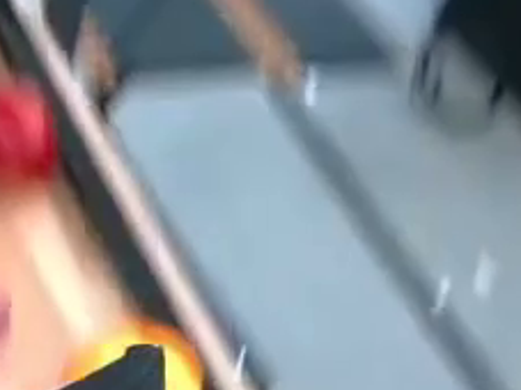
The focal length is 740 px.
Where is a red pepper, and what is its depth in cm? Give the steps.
Position in the image: (3, 129)
Edge pixels: (2, 86), (7, 180)
Size in the image = √((7 - 2)² + (180 - 86)²) = 94 px
Real size ≈ 5.7 cm
Distance = focal length × real size / size in the image = 740 × 5.7 / 94 = 44.9 cm
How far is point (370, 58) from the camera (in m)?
2.335
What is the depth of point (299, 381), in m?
1.479
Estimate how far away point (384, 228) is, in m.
1.876
